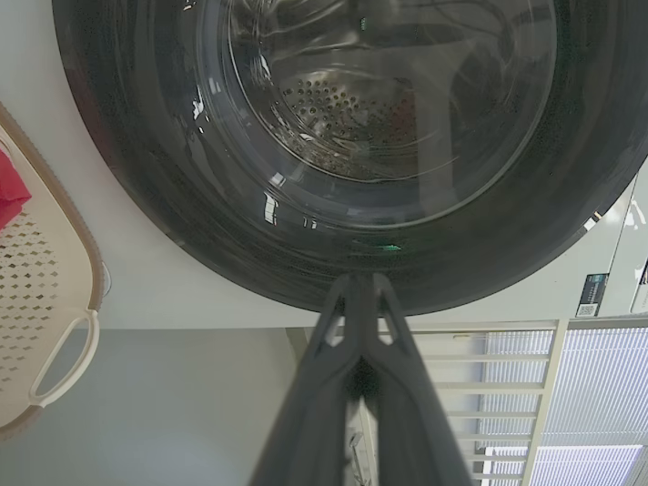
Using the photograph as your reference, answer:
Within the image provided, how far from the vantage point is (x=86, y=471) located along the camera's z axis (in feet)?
2.321

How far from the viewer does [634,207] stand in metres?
0.430

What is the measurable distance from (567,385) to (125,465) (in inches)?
77.17

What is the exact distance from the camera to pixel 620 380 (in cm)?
195.8

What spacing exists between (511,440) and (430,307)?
211.6cm

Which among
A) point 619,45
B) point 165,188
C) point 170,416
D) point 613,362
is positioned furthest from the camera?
point 613,362

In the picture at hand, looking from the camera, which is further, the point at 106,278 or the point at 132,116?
the point at 106,278

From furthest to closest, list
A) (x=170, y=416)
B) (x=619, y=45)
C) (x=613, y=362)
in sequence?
(x=613, y=362), (x=170, y=416), (x=619, y=45)

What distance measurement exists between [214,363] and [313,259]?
0.809 meters

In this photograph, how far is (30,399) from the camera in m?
0.444

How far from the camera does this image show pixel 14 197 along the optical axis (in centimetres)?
42.5

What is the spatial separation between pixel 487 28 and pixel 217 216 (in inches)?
12.06

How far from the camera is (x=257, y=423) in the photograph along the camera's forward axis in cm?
142.5

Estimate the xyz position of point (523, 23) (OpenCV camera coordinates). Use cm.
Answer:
(16.9, -18.6, 35.9)

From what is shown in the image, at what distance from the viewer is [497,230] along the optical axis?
1.386ft

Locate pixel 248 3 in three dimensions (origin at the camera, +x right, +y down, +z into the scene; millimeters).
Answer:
(-67, -214, 401)

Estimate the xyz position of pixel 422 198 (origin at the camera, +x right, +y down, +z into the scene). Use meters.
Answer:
(0.104, -0.045, 0.455)

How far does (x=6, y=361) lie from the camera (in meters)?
0.482

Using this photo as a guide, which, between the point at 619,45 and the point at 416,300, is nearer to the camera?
the point at 619,45

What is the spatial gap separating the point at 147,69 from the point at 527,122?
334mm

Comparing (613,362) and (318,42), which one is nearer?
(318,42)

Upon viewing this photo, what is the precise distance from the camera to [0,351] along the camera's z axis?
19.46 inches

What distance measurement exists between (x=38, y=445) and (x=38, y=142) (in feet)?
1.380
